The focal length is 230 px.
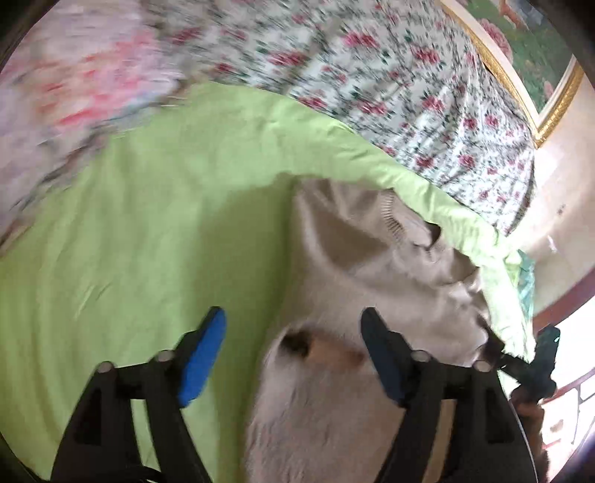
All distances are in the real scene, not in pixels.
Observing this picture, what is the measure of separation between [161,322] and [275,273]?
0.375ft

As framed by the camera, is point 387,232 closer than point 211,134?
No

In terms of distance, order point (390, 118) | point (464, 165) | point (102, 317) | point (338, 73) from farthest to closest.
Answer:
point (464, 165) → point (390, 118) → point (338, 73) → point (102, 317)

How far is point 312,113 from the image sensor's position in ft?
1.064

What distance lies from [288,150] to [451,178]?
410 mm

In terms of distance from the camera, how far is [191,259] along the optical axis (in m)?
0.189

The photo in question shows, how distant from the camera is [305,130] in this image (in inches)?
12.48

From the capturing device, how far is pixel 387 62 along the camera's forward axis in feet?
0.786

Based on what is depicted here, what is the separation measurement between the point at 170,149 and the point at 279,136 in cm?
14.6

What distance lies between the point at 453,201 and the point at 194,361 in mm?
606

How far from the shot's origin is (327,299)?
178 mm

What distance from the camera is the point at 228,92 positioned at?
0.270m

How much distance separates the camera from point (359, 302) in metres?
0.190

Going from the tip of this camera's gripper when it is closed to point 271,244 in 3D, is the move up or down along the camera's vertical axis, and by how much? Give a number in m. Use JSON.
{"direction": "up", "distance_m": 0.040}

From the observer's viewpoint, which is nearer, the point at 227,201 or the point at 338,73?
the point at 227,201

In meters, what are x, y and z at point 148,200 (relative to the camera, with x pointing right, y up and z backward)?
(-0.142, 0.048, -0.188)

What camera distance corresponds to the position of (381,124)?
34.0 centimetres

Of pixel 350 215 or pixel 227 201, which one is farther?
pixel 350 215

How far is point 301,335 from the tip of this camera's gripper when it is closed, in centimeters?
4.5

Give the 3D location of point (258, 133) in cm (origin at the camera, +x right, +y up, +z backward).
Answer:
(-4.8, 15.2, -27.3)

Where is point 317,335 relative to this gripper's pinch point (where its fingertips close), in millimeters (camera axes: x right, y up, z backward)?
(17, -29, -32)

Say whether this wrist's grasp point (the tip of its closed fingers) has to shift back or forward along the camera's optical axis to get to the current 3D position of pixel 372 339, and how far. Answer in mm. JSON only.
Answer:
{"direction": "back", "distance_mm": 43}

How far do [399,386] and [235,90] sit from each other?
0.375m

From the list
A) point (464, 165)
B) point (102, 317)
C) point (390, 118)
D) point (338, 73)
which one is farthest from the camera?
point (464, 165)

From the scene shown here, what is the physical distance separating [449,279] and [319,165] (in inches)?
12.33

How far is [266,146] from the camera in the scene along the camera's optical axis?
0.899ft

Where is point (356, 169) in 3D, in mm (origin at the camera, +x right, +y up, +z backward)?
(97, 126, -340)
